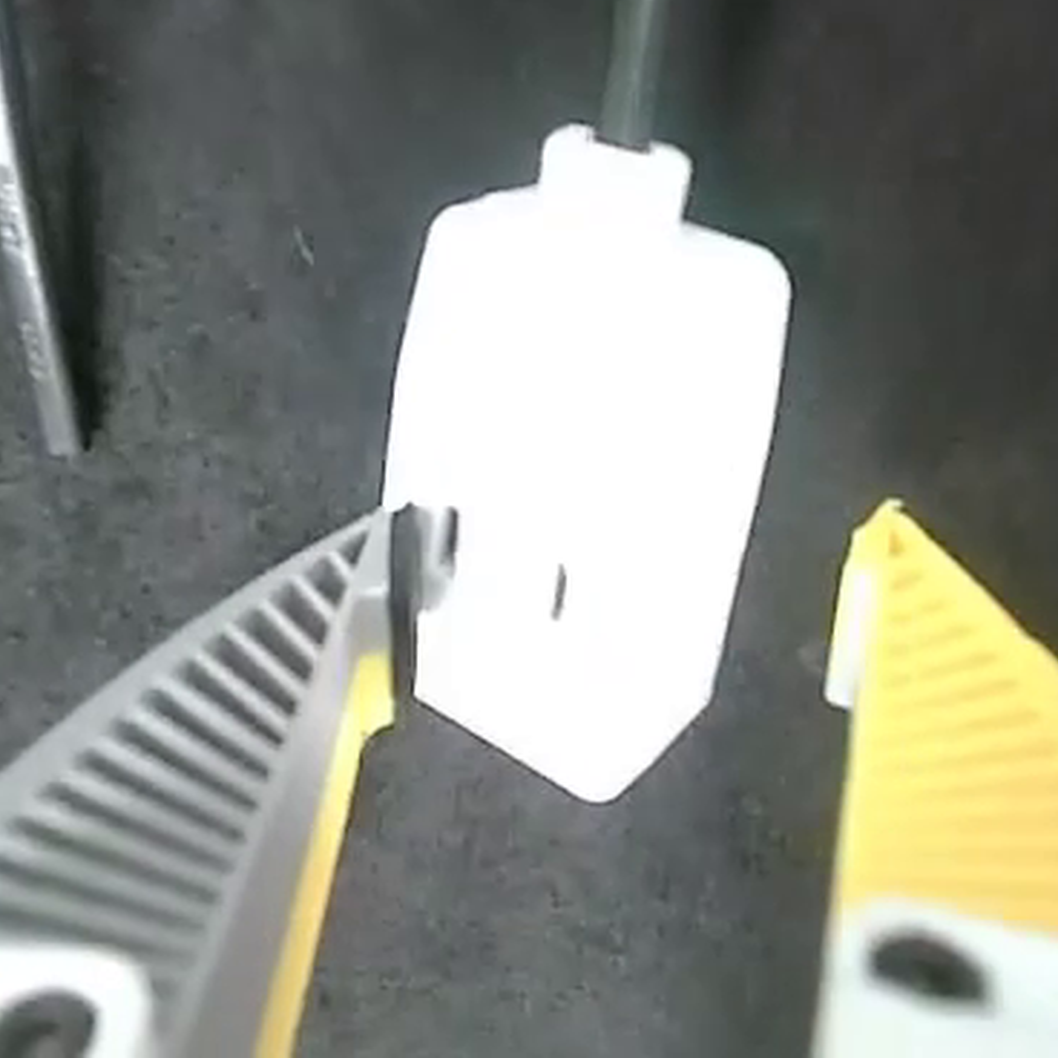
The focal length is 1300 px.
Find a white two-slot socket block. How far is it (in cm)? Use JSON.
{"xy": [585, 484], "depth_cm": 10.7}
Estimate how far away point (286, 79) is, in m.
0.120
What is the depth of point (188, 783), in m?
0.090
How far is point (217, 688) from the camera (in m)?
0.098
